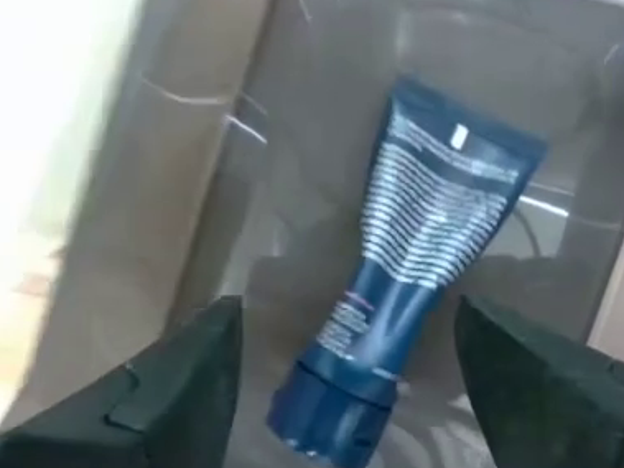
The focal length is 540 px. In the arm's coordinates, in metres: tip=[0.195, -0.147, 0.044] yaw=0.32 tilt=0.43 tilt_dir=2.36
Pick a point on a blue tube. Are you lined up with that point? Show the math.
Blue tube: pixel (410, 271)
Spot straight below the gripper: (376, 306)
Offset right in the picture ~ 0.008 m
Offset up in the picture ~ 0.009 m
Picture right, in the arm's axes = (cos(yaw), sin(yaw)) = (cos(0.32), sin(0.32)) = (0.949, 0.315)
Picture up, in the arm's axes = (-sin(yaw), cos(yaw)) = (-0.315, 0.949)
Move = offset right * picture right + offset up * picture up = 0.008 * (0.949, 0.315) + 0.009 * (-0.315, 0.949) = (0.005, 0.011) m
New position = tip + move = (0.195, -0.147) + (0.005, 0.011) = (0.200, -0.136) m
Distance to move = sqrt(0.005**2 + 0.011**2) = 0.012 m
Lined up (within 0.02 m)? 0.012 < 0.02, so yes
